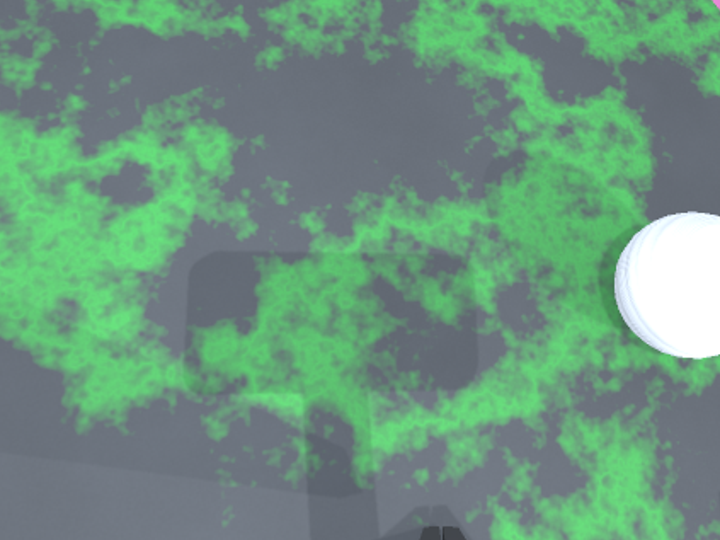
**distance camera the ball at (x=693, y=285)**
Along the camera's viewing axis, the ball at (x=693, y=285) is 16.5 centimeters out.

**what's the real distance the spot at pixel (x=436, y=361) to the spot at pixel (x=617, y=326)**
The straight-line distance between the spot at pixel (x=436, y=361) and the spot at pixel (x=617, y=326) is 5.7 centimeters.

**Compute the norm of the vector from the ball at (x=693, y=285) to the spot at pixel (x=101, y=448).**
The vector from the ball at (x=693, y=285) to the spot at pixel (x=101, y=448) has a length of 15.0 centimeters.

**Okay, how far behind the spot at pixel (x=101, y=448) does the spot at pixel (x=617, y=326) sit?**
Subtracting the depth of the spot at pixel (x=101, y=448) from that of the spot at pixel (x=617, y=326) gives 2.9 centimeters.

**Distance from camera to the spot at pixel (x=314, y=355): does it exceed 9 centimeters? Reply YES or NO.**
YES

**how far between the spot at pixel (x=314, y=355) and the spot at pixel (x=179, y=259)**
The Euclidean distance from the spot at pixel (x=314, y=355) to the spot at pixel (x=179, y=259) measures 4.4 centimeters.

